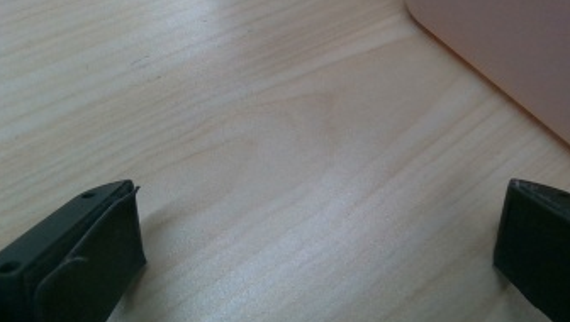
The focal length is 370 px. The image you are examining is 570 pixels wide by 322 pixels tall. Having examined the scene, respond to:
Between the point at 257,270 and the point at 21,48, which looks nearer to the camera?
the point at 257,270

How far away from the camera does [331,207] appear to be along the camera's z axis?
10.5 centimetres

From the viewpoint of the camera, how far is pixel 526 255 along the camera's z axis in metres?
0.077

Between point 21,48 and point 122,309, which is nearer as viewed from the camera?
point 122,309

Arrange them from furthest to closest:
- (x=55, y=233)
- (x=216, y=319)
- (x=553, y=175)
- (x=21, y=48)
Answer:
(x=21, y=48) → (x=553, y=175) → (x=216, y=319) → (x=55, y=233)

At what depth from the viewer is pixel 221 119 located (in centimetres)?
11.8

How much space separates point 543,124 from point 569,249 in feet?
0.213

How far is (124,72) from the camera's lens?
126mm

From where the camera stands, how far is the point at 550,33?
0.099m

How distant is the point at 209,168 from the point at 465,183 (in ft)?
0.249

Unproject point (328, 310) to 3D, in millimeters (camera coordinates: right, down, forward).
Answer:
(11, 38, 92)

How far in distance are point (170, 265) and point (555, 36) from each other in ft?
0.388

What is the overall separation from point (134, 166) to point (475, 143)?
105 mm

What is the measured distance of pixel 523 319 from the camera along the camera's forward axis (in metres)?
0.091

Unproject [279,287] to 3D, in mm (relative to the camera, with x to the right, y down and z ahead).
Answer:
(-2, 33, 94)

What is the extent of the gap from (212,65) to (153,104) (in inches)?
0.97

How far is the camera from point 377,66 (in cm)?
12.9

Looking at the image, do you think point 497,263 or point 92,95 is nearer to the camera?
point 497,263

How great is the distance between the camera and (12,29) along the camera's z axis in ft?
0.442

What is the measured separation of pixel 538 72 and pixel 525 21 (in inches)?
0.61

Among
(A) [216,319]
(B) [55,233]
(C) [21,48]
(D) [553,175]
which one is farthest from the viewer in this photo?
(C) [21,48]

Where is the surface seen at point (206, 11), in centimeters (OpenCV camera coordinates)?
(-3.0, -5.7, 14.1)

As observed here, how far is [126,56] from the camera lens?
130 millimetres
